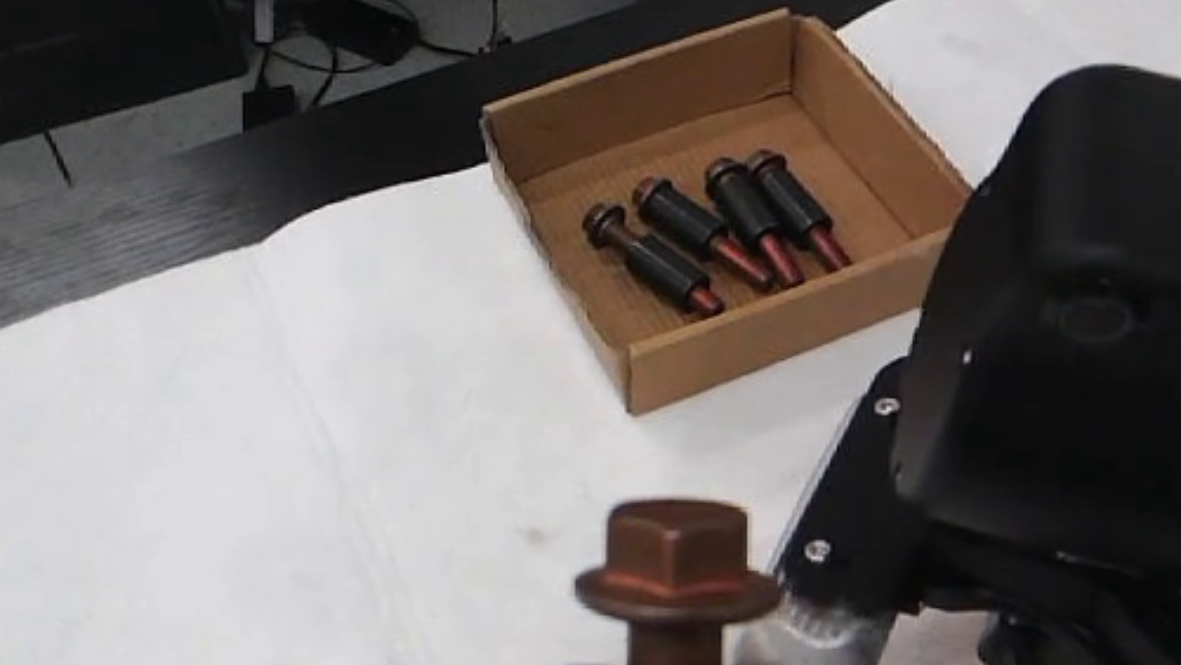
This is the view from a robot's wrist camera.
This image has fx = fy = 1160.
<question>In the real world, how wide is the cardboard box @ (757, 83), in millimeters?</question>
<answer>Looks like 162mm.</answer>
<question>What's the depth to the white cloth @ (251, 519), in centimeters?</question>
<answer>About 42.4cm from the camera.</answer>
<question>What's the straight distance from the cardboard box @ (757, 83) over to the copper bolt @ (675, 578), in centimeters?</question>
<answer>Somewhere around 47.3cm.</answer>
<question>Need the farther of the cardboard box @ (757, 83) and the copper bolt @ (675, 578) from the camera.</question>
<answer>The cardboard box, I'd say.</answer>
